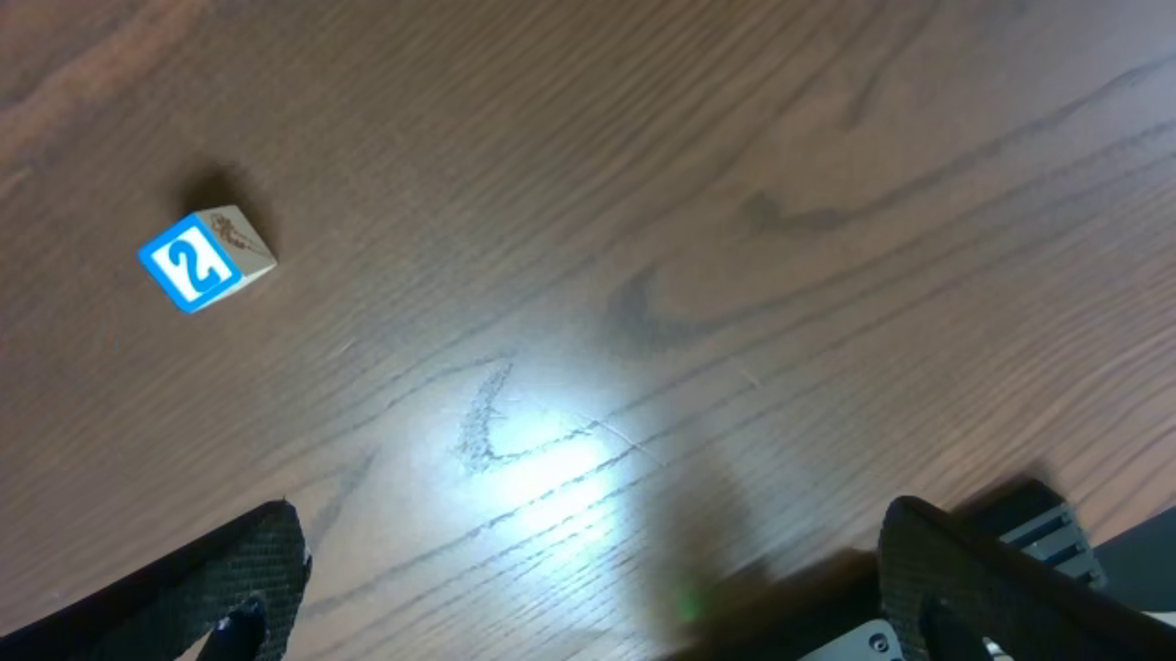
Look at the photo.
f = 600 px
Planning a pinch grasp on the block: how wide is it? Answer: Close to 40 mm.
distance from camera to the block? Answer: Its depth is about 225 mm.
